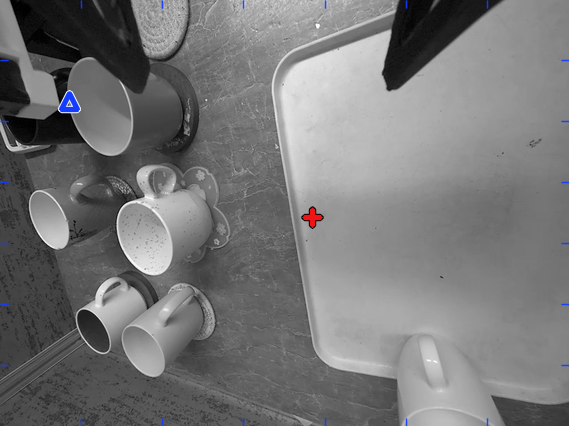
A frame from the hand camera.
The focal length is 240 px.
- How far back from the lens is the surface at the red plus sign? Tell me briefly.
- Depth: 30.7 centimetres.
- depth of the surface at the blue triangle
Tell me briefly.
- Close to 24.2 centimetres.
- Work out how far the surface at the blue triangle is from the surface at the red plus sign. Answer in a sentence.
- My estimate is 29.8 centimetres.
